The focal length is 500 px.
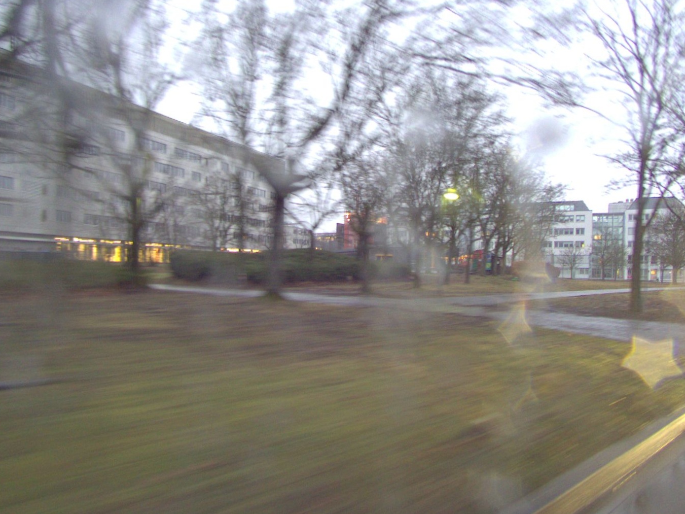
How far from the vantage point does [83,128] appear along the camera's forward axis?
83.3 inches

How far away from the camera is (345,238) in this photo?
37.6m

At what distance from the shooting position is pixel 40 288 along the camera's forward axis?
1437 centimetres

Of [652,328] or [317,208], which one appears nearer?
[652,328]

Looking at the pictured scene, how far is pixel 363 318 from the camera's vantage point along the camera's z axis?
11657mm

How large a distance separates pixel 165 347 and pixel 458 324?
6.42 metres

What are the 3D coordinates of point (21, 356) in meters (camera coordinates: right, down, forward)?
(-4.03, 1.21, 6.04)

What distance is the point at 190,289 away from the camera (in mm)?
20552

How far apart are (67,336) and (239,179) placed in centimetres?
1780

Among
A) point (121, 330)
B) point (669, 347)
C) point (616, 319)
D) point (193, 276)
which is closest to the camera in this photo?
point (121, 330)

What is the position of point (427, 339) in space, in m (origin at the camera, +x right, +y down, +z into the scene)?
(1.47, 1.39, 8.85)

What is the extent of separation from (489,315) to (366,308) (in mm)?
3396

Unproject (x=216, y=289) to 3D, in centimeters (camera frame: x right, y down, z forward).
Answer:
(-526, 130, 2064)

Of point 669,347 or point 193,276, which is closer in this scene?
point 669,347

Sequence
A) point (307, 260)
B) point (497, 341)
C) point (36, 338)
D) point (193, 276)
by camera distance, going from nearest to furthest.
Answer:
point (36, 338), point (497, 341), point (193, 276), point (307, 260)

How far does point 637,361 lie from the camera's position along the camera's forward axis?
7.77 meters

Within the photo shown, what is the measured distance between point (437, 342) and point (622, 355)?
292 centimetres

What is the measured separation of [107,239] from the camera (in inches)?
2047

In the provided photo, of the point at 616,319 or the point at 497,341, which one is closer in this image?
the point at 497,341

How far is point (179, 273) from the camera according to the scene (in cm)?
2565

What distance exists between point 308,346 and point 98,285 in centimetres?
1171

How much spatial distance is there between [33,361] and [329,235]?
32647 millimetres

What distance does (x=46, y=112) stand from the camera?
9.98 feet
